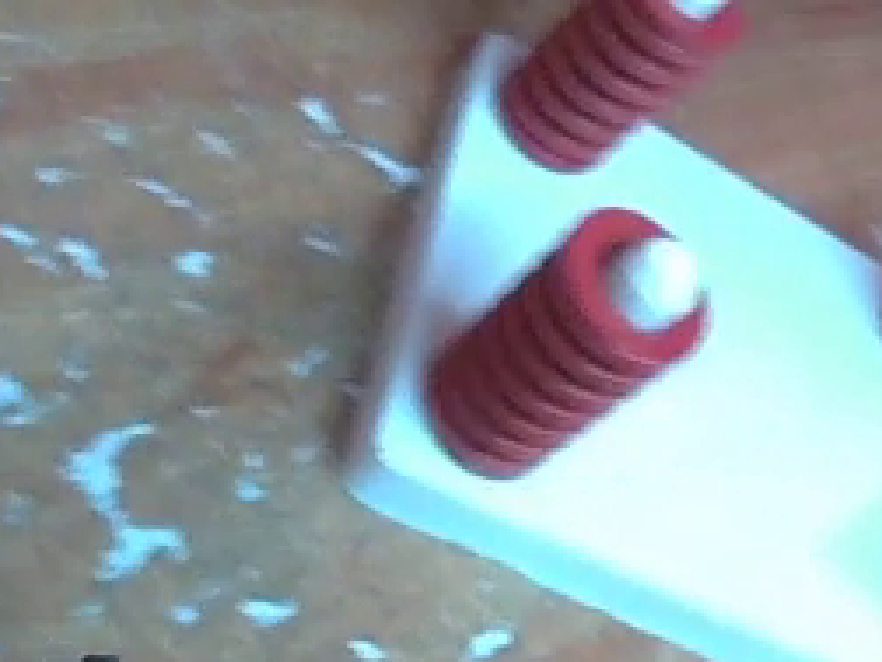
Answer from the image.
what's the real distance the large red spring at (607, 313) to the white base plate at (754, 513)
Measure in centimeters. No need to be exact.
9 centimeters
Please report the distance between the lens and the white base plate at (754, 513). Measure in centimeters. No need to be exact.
Around 29 centimeters.
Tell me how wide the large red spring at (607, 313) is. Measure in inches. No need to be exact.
Looks like 1 inch.
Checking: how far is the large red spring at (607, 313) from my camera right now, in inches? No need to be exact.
The large red spring at (607, 313) sits about 9 inches away.
